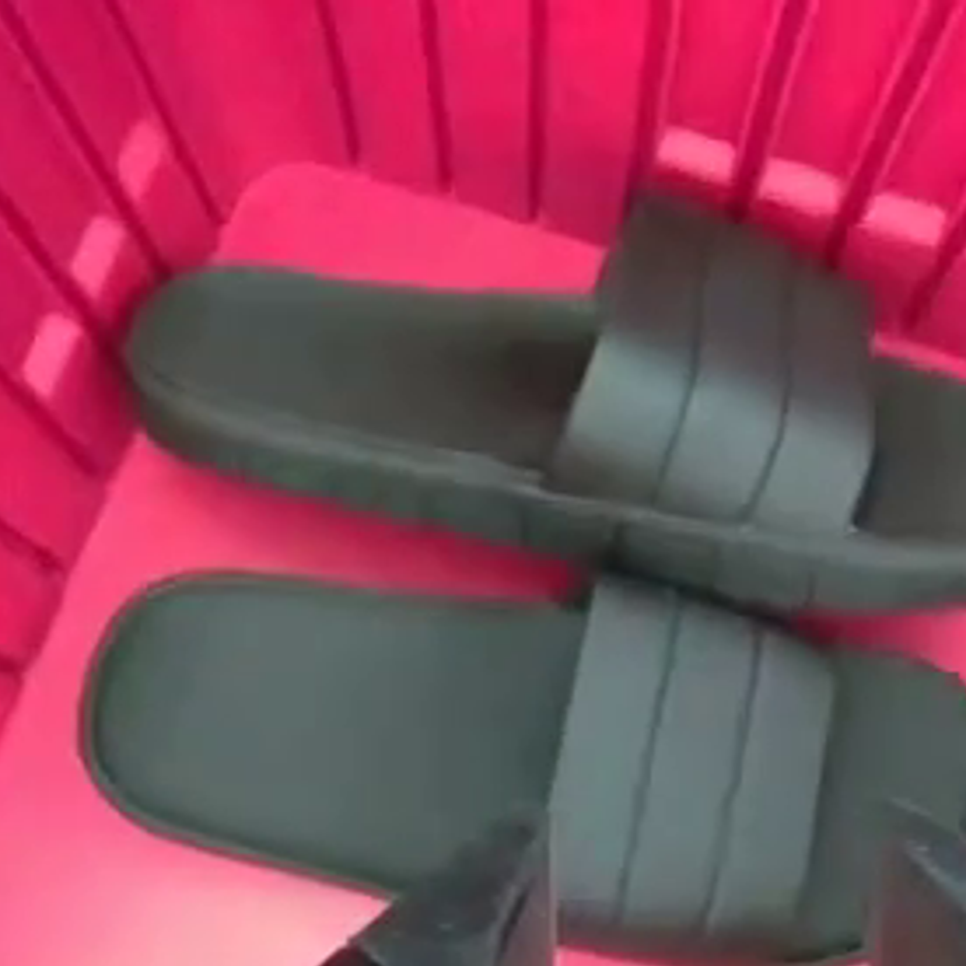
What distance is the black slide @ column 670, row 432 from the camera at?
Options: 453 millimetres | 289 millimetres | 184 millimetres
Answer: 289 millimetres
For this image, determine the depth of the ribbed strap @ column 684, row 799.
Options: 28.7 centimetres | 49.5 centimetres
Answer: 28.7 centimetres
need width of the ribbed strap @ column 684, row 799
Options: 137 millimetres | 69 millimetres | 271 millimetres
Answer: 69 millimetres
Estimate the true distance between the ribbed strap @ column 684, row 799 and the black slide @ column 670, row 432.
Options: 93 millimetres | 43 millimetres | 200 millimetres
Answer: 93 millimetres
